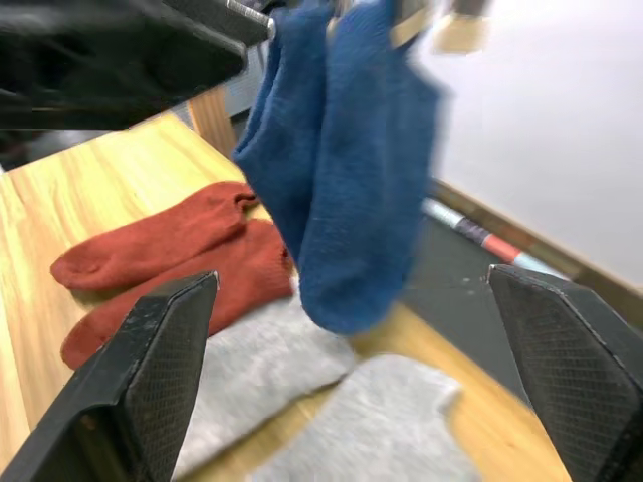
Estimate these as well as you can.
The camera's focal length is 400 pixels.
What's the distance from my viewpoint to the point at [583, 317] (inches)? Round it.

3

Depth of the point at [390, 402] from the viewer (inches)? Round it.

9

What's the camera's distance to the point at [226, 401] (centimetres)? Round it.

24

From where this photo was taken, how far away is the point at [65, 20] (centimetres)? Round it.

8

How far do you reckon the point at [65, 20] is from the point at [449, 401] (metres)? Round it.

0.25

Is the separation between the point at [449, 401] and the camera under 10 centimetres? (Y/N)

N

